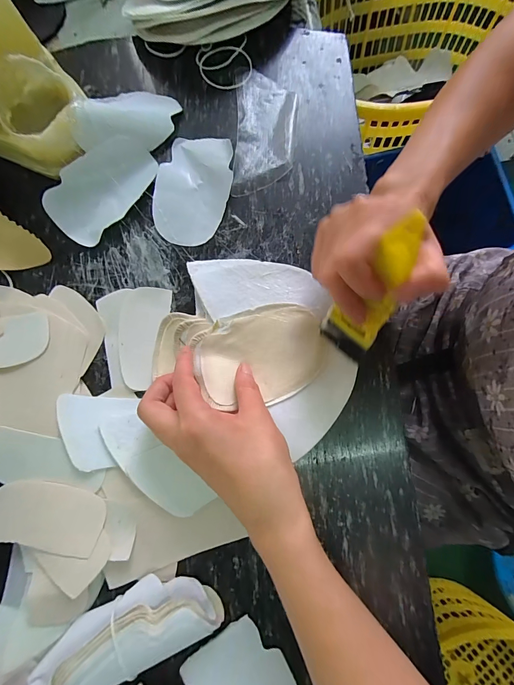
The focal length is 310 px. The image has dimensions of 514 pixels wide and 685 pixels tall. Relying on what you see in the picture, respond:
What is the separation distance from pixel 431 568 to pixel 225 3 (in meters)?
1.258

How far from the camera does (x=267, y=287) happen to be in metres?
0.273

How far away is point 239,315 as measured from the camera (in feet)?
0.889

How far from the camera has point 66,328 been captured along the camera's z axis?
280 millimetres

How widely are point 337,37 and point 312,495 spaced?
1.516 feet

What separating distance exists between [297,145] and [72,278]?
0.256 m

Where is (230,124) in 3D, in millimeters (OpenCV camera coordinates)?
(-28, -223, 322)

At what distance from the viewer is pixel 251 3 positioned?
0.307 meters

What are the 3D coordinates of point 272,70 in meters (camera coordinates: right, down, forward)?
(0.016, -0.290, 0.335)

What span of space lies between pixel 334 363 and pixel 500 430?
0.127 meters

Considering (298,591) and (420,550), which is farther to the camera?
(420,550)

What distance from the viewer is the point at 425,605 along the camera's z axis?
0.790 feet

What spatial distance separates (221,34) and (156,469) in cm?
42.4

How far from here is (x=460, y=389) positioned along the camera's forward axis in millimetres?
337

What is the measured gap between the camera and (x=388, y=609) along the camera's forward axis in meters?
0.243

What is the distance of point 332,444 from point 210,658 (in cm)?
18.1

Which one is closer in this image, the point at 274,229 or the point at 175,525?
the point at 175,525

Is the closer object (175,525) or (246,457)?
(246,457)

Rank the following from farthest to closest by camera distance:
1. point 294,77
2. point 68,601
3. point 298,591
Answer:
point 294,77 → point 68,601 → point 298,591

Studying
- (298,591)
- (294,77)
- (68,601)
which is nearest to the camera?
(298,591)

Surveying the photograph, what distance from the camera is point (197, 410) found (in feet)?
0.682

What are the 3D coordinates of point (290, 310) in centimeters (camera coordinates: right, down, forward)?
(2.9, -2.7, 26.8)

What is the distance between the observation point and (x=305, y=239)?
0.298 meters
